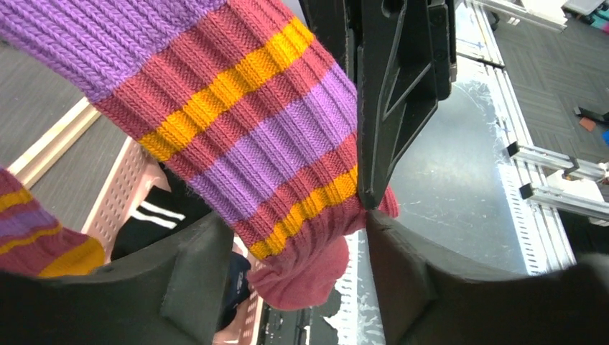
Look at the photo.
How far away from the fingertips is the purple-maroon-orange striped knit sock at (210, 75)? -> 7.5 centimetres
